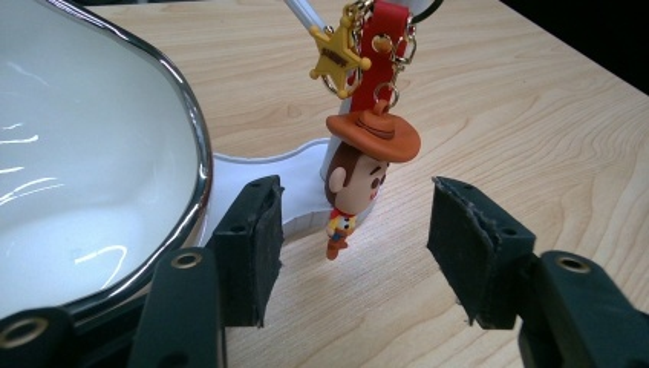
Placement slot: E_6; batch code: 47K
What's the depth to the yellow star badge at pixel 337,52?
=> ~12.8 cm
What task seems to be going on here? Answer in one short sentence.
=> The gripper seems to be about to grasp the hanging keychain.
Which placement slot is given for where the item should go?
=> Slot E_6
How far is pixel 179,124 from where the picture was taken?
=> ~13.5 cm
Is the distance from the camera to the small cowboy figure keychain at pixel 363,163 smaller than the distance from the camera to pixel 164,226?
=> Yes
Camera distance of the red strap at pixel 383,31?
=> ~11.8 cm
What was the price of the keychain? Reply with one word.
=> Unknown
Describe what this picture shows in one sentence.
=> A dark two-fingered gripper is open near a cowboy figure keychain hanging from a white stand on a wooden surface, with a white dark-rimmed dish-like object to the left.
